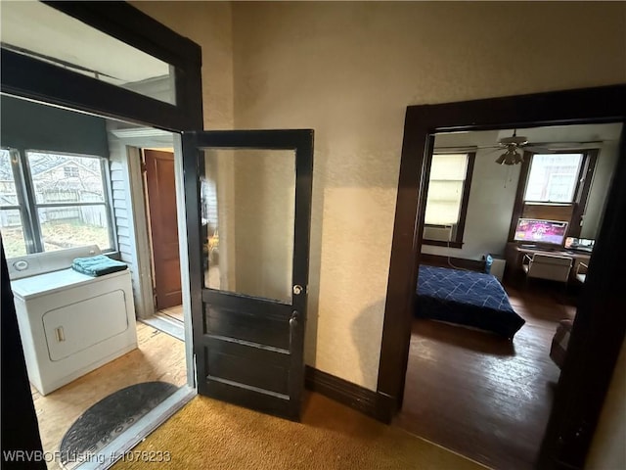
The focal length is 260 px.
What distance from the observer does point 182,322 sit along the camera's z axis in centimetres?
309

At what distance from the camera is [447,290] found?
340 centimetres

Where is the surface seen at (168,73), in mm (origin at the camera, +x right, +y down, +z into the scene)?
(-901, -1004, 1621)

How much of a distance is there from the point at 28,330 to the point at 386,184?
273 cm

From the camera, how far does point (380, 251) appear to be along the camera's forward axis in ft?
5.58

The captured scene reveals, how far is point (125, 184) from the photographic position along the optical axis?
9.35ft

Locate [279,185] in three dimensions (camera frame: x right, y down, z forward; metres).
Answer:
(-0.25, -0.37, 1.93)

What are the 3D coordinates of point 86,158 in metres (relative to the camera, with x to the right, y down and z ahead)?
(-2.45, -0.83, 2.81)

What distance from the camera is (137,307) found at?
3109 millimetres

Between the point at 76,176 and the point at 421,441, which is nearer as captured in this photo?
the point at 421,441

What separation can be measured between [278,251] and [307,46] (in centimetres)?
140

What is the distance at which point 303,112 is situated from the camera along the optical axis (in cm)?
177

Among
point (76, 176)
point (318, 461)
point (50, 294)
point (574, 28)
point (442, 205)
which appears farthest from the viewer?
point (442, 205)

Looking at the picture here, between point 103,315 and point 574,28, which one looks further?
point 103,315

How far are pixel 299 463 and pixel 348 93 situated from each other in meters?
2.27

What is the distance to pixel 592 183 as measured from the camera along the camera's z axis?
428 cm

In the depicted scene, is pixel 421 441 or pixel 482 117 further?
pixel 421 441

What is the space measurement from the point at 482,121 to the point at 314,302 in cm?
155

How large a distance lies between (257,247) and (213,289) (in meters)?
0.46

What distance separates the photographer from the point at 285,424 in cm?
181

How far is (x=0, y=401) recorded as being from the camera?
1.03 metres

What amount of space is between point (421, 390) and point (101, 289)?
2.92m

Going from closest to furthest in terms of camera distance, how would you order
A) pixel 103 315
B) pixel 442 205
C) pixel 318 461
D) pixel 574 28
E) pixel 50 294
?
pixel 574 28 < pixel 318 461 < pixel 50 294 < pixel 103 315 < pixel 442 205
